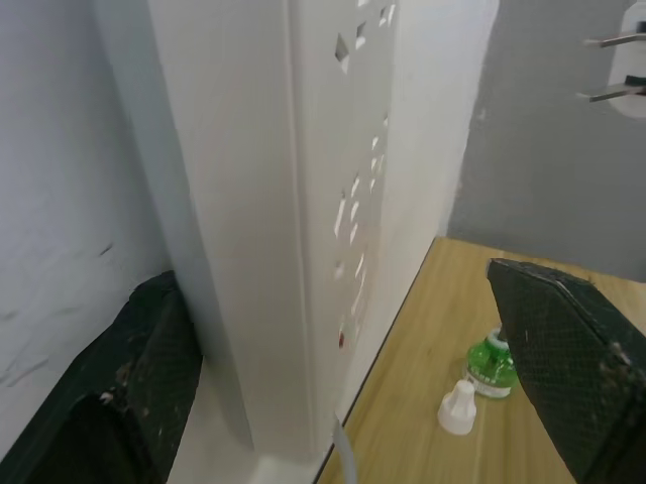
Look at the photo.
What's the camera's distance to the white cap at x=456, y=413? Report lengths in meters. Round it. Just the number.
0.30

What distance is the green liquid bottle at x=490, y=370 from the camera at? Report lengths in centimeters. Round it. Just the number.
33

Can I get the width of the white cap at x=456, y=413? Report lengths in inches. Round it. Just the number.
1

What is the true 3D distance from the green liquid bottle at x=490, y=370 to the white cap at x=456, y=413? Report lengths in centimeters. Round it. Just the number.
5

